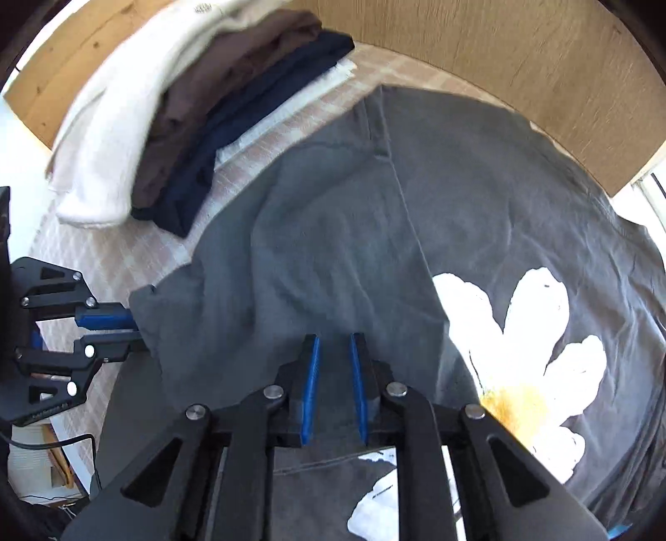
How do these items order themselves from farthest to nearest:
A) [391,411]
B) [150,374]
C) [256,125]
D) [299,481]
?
[256,125], [150,374], [299,481], [391,411]

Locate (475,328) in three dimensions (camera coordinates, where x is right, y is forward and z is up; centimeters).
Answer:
(7.4, 11.9, -2.8)

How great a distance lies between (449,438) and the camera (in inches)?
2.41

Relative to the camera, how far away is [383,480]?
4.06 inches

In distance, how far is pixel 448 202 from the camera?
13.9cm

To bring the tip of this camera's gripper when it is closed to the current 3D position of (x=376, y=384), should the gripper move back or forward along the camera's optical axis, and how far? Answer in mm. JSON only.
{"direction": "back", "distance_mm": 49}

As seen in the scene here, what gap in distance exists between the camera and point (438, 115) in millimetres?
161

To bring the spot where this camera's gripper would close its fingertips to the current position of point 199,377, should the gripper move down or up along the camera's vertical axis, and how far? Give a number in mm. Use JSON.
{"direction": "down", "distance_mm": 24}

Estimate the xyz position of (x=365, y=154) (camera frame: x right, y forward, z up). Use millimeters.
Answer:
(21, 157, 81)

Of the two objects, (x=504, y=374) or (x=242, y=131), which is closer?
(x=504, y=374)

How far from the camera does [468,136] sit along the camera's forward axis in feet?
0.50

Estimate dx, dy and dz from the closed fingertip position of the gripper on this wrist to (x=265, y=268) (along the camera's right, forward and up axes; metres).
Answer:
(-0.039, 0.007, 0.041)

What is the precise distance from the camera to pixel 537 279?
0.12 meters

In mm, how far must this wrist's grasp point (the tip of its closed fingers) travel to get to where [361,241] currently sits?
57

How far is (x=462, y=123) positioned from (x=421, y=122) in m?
0.04

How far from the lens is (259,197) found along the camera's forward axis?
159 millimetres

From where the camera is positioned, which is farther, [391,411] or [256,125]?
[256,125]

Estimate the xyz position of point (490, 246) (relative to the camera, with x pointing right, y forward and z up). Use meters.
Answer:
(0.091, 0.129, 0.017)

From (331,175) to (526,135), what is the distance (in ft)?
0.58

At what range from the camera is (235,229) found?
0.507 ft

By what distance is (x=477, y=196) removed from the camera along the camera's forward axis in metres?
0.14

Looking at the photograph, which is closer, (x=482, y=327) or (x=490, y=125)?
(x=482, y=327)

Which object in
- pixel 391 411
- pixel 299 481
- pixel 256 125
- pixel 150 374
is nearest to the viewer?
pixel 391 411

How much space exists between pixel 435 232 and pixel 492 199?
0.05 m

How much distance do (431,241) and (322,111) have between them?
14.6 cm

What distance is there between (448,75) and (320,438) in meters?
0.32

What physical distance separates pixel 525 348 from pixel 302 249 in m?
0.14
